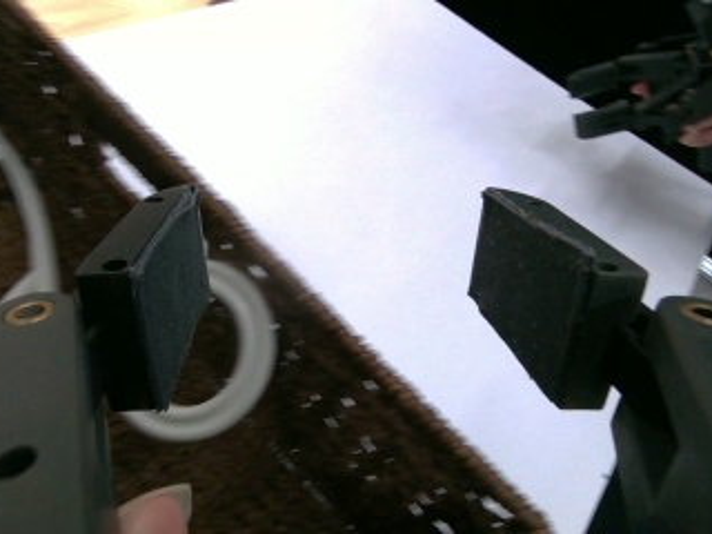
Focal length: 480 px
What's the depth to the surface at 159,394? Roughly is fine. Approximately 8 centimetres.
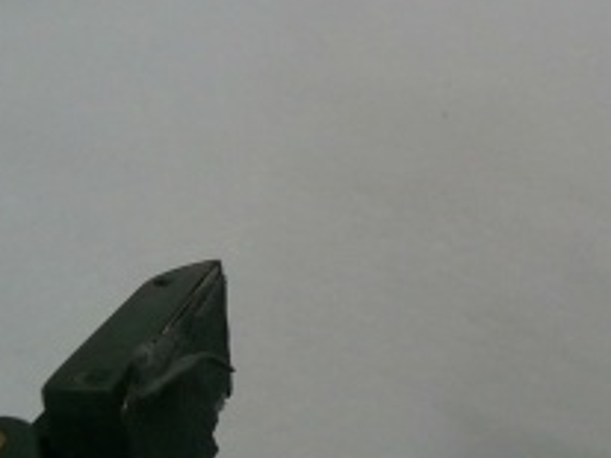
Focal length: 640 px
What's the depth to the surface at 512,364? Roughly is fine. Approximately 15 centimetres.
